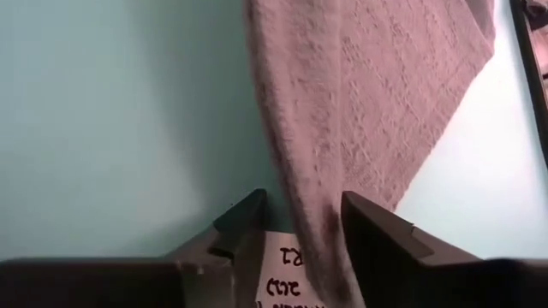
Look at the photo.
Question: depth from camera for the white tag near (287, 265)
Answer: approximately 9.8 centimeters

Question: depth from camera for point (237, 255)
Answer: approximately 6.1 centimeters

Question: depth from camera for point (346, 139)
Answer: approximately 12.5 centimeters

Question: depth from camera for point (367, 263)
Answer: approximately 8.0 centimeters

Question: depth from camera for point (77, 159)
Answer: approximately 7.2 centimeters

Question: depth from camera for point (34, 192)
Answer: approximately 6.5 centimeters

